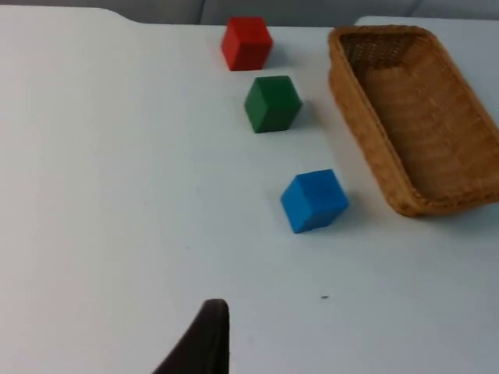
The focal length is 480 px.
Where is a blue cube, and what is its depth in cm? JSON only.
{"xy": [313, 199], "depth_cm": 51.6}
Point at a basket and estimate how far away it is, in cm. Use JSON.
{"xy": [413, 109], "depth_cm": 72.1}
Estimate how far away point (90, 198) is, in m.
0.50
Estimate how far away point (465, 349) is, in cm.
53.2
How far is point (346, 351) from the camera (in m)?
0.49
